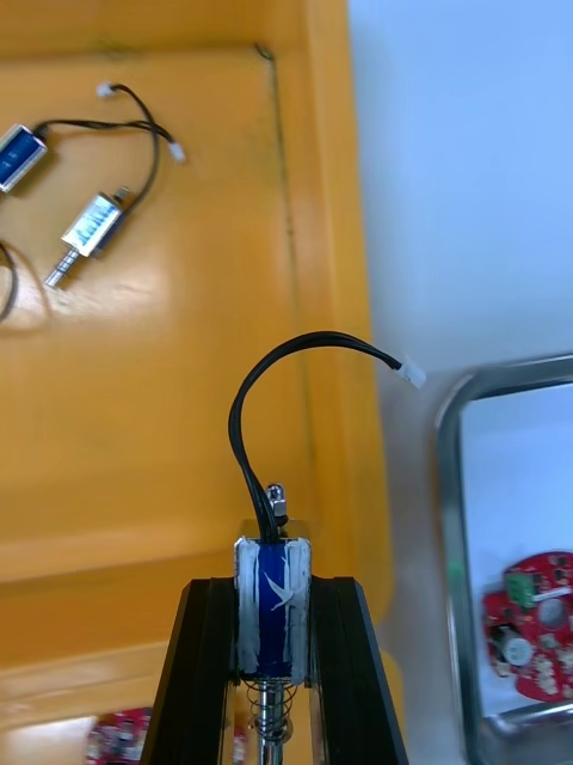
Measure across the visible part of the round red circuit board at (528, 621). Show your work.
True span ≈ 8.4 cm
Edge pixels: (528, 558), (528, 697)
Span in pixels = 697 - 558 = 139 px
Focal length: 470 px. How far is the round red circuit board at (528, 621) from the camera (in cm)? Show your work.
Distance from the camera = focal length * true span / span in pixels = 470 * 8.4 / 139 = 28.4 cm
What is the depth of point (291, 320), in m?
0.257
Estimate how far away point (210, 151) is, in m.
0.241
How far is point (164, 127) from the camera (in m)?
0.237
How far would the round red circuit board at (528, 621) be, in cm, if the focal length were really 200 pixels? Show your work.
Distance from the camera = focal length * true span / span in pixels = 200 * 8.4 / 139 = 12.1 cm
